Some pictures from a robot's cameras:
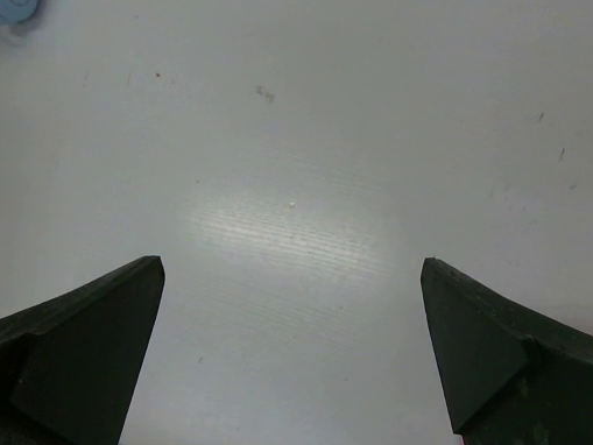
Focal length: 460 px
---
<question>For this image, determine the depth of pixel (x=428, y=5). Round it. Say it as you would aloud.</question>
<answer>Seventeen inches</answer>
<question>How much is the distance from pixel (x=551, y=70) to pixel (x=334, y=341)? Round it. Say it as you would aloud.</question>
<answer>Twelve inches</answer>
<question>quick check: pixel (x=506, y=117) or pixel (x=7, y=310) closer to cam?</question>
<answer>Pixel (x=506, y=117)</answer>
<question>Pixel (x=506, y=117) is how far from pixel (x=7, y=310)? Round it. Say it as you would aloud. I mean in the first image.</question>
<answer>Twenty-three inches</answer>
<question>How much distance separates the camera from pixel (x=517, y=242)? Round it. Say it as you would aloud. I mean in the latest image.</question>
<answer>Fifteen inches</answer>
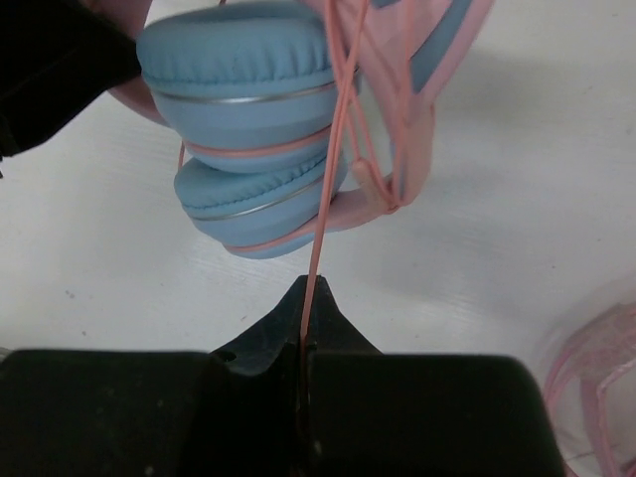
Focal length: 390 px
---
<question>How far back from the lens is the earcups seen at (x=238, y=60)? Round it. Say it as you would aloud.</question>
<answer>Five inches</answer>
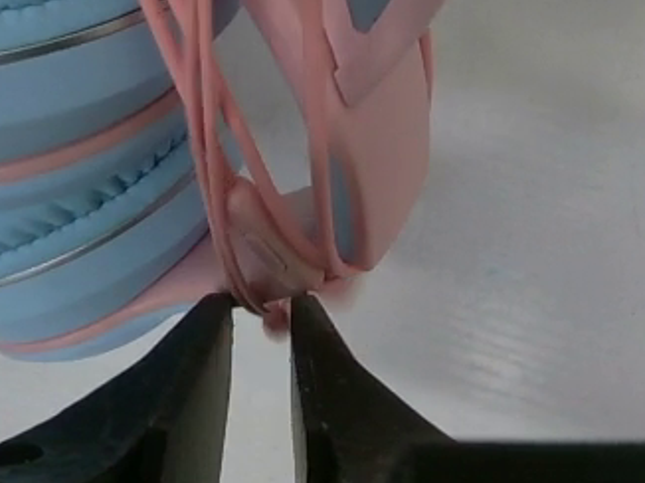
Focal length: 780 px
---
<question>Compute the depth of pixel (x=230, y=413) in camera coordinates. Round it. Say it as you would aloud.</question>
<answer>Ten inches</answer>
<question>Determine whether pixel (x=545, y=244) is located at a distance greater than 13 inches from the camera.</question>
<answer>No</answer>
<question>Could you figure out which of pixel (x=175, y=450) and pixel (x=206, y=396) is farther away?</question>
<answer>Pixel (x=206, y=396)</answer>
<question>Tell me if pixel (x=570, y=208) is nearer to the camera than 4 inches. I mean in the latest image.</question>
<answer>No</answer>
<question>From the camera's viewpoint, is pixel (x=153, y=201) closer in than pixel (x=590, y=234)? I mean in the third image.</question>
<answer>Yes</answer>
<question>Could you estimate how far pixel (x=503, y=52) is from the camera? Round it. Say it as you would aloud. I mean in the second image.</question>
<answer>Ten inches</answer>
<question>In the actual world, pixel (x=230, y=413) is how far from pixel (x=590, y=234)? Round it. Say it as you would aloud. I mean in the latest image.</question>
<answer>Five inches</answer>
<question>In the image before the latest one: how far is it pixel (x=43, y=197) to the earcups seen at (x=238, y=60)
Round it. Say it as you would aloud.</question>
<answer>Eleven inches</answer>
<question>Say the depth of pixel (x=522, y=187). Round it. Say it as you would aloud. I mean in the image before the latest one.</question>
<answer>Eleven inches</answer>
